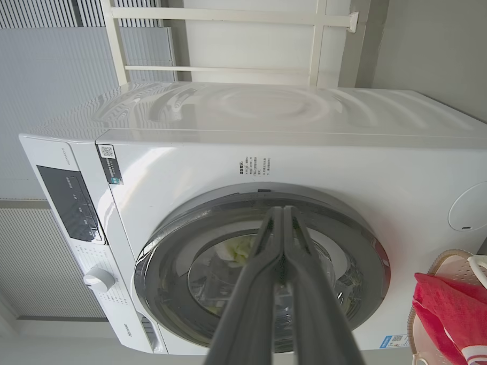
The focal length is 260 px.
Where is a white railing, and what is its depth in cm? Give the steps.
Location: (316, 19)
Opposite edges: (107, 33), (322, 33)
Span in the image = 322 − 107 = 215 px
Real span ≈ 73.6 cm
Depth = focal length × real span / span in the image = 260 × 73.6 / 215 = 89.0 cm
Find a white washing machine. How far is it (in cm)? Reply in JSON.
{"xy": [167, 163], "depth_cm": 36.8}
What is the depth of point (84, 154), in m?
0.36
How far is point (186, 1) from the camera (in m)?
0.92
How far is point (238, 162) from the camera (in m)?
0.37
